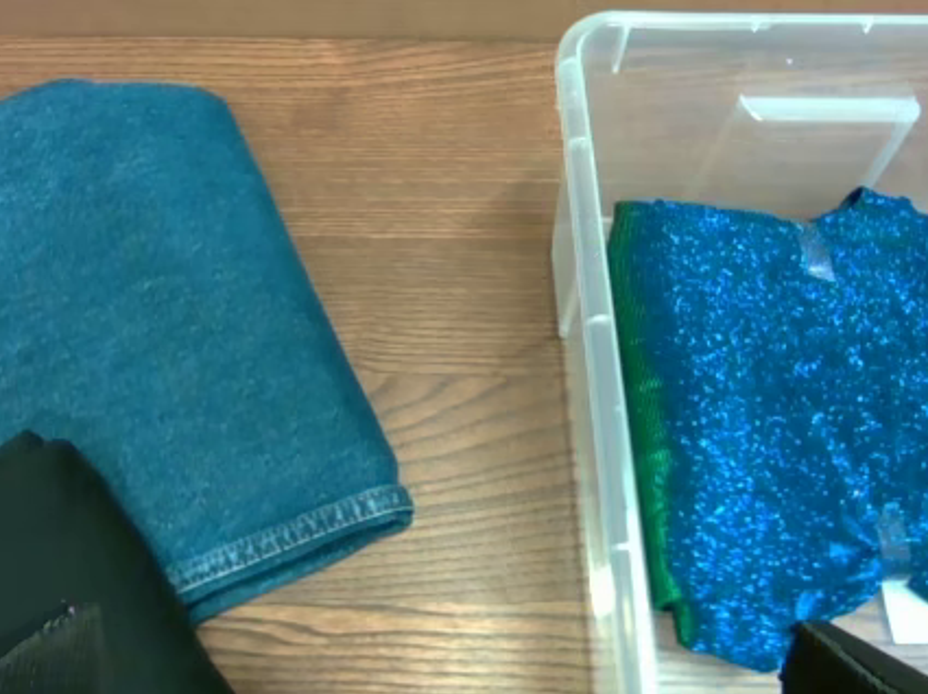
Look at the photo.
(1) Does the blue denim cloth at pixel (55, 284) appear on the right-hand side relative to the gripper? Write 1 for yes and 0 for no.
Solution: 0
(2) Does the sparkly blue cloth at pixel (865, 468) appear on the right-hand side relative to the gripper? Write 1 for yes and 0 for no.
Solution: 1
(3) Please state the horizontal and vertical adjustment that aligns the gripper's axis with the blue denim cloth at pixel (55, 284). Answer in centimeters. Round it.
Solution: 19 to the left; 3 down
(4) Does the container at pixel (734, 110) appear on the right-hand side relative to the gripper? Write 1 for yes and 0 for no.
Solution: 1
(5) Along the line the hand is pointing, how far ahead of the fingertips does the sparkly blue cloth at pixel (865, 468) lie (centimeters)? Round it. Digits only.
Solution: 21
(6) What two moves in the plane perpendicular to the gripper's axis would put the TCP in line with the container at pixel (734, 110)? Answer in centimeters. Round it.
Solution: 14 to the right; 5 up
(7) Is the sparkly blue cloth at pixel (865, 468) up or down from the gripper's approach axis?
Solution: down
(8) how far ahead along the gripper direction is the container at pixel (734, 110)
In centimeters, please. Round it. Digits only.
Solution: 30
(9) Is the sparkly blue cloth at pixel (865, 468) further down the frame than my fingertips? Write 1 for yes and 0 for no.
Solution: 0
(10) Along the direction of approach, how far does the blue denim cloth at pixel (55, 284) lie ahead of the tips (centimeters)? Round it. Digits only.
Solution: 26
